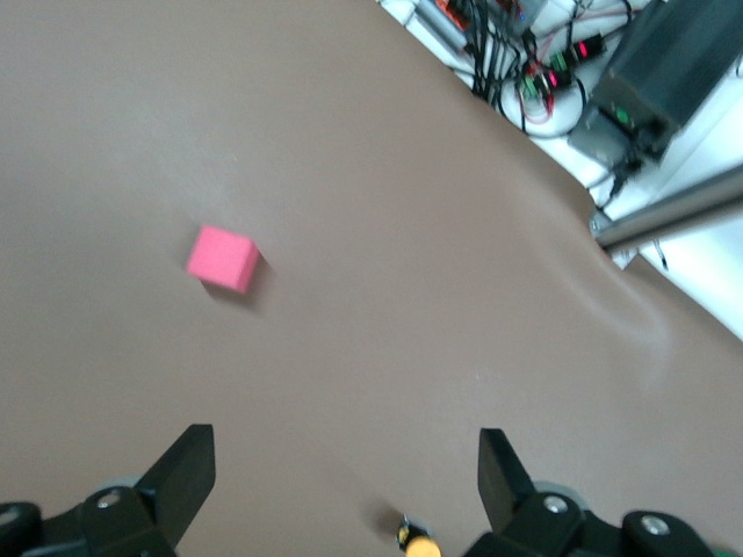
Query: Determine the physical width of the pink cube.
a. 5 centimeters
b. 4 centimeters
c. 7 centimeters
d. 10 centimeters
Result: c
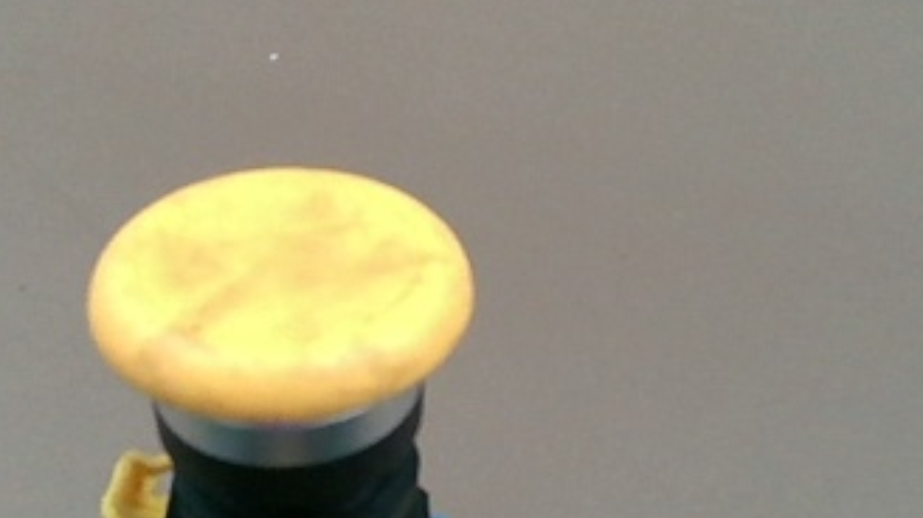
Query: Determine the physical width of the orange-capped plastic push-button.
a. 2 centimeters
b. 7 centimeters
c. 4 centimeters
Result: c
